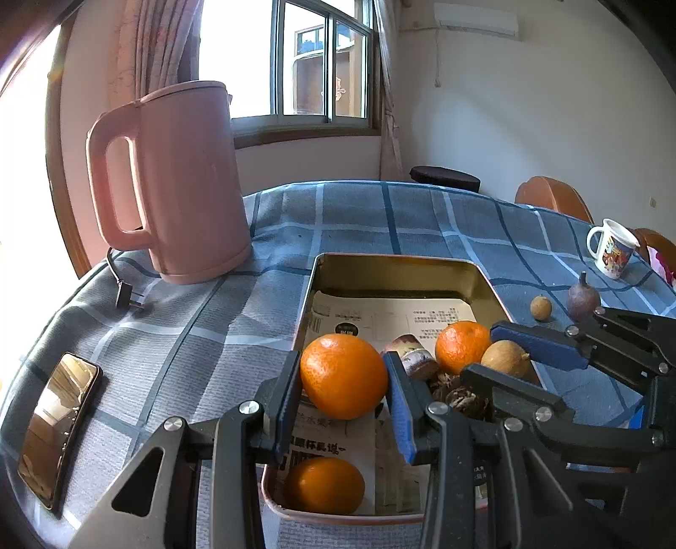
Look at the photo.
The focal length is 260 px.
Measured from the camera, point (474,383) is 10.4 centimeters away.
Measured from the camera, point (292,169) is 134.5 centimeters away.
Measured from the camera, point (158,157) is 18.6 centimeters away.
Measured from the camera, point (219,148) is 23.1 centimeters away.
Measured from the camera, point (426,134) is 210.4 centimeters away.
